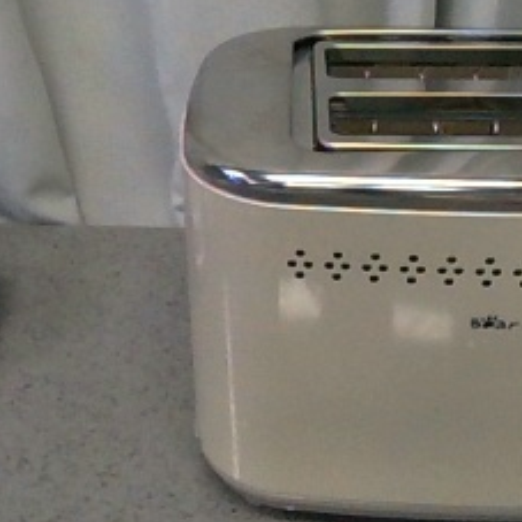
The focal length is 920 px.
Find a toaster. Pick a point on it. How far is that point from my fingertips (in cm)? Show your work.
Where the fingertips would meet: at (323, 413), depth ≈ 10.0 cm
Toaster: at (497, 265), depth ≈ 32.8 cm
Forward = object depth - fingertip depth = 32.8 - 10.0 = 22.8 cm
Right of the fingertips ≈ 8.0 cm
Down from the fingertips ≈ -0.2 cm
Distance = √(forward² + right² + down²) = √(22.8² + 8.0² + (-0.2)²) = 24.2 cm
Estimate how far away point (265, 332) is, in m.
0.355
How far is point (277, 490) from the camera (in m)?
0.400
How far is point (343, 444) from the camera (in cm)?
38.2
